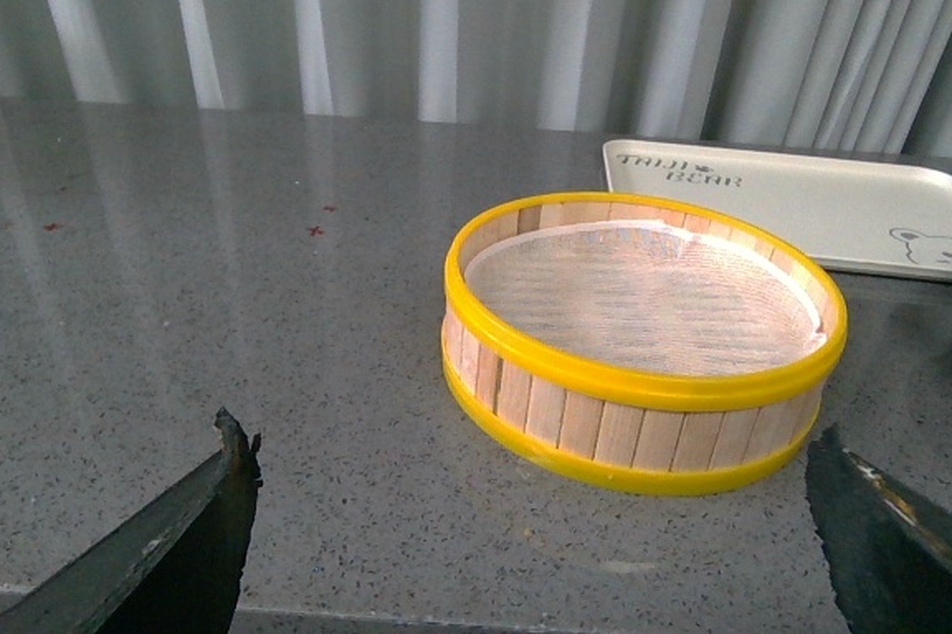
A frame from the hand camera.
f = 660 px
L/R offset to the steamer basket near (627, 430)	right: 2.5 inches
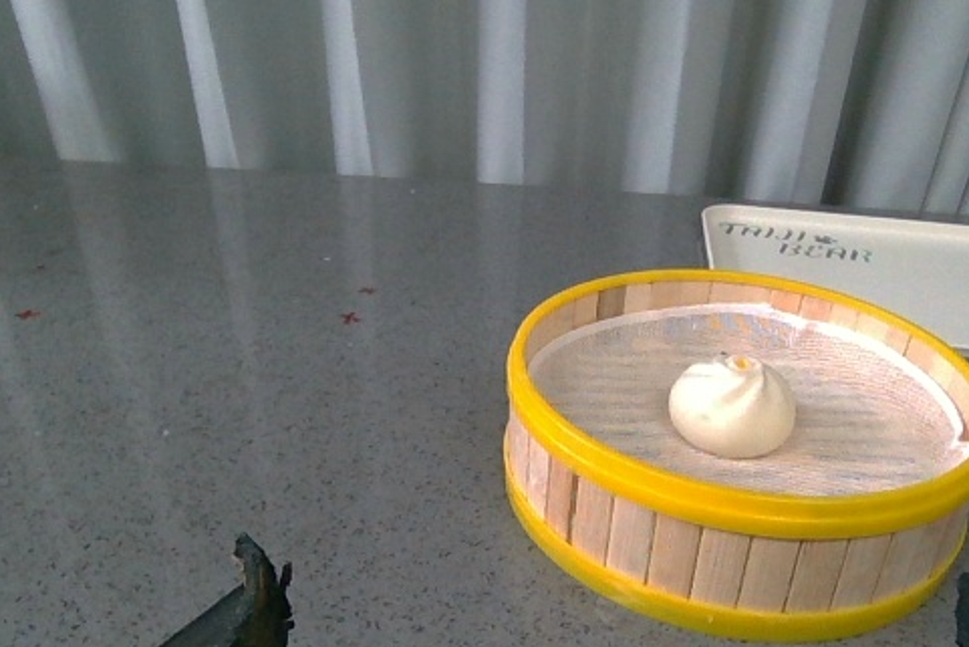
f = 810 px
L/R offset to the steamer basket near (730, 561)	right: 2.3 inches
